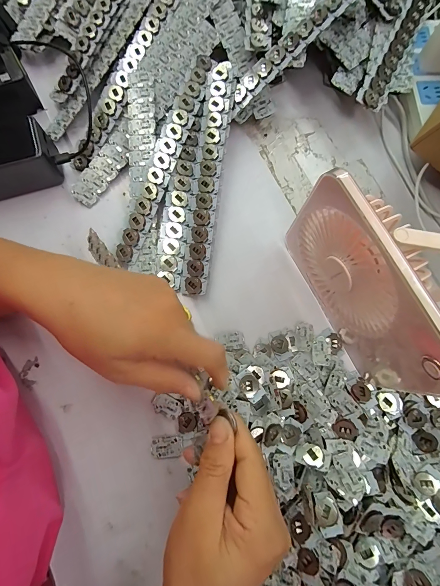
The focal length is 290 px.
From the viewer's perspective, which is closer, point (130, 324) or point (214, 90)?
point (130, 324)

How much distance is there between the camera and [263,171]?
1.135 ft

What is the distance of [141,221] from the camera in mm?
311

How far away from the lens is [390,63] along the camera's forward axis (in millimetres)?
323

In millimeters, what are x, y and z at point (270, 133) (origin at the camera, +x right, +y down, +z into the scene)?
(62, -199, 360)

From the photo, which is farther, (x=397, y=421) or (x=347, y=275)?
(x=397, y=421)

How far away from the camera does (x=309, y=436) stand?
27.4 cm

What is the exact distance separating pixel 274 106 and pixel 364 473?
39.7 cm

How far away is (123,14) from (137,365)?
0.410 m

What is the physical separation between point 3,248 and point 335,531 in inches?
13.58

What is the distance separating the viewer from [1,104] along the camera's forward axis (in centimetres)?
33.3

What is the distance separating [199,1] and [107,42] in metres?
0.116

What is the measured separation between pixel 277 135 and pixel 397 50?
0.504 ft

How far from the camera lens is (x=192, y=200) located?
31.7 cm

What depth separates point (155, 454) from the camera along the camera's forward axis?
0.277m

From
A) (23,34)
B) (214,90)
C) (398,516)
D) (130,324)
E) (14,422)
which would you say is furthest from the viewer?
(23,34)

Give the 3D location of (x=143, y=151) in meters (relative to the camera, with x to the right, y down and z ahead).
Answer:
(-0.086, -0.159, 0.325)

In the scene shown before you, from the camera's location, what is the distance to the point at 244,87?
1.054 ft

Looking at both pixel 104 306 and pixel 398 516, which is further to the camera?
pixel 398 516

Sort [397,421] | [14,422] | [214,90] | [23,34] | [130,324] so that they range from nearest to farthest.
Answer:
[130,324]
[14,422]
[397,421]
[214,90]
[23,34]

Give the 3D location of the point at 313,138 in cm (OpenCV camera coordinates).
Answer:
(11.7, -19.3, 36.2)

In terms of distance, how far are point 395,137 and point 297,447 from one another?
0.376 metres

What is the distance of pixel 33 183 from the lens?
325mm
